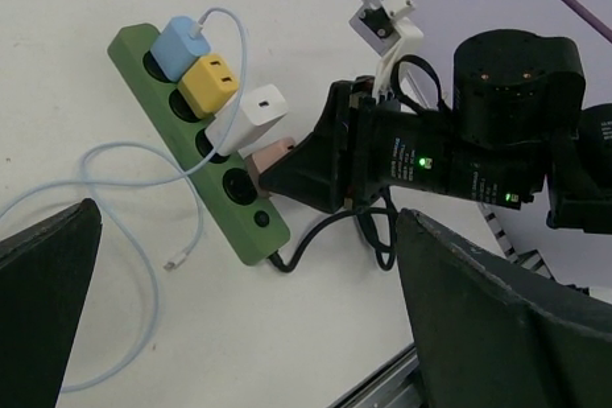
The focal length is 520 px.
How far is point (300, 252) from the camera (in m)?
0.51
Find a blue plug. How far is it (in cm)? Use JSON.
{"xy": [177, 50], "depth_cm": 45.6}
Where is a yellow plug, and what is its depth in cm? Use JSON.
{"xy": [209, 83], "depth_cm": 44.7}
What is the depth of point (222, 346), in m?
0.42
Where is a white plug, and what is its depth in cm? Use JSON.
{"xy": [264, 106], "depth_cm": 44.7}
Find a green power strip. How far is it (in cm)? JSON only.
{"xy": [256, 231], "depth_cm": 46.0}
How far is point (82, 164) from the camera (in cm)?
42.3
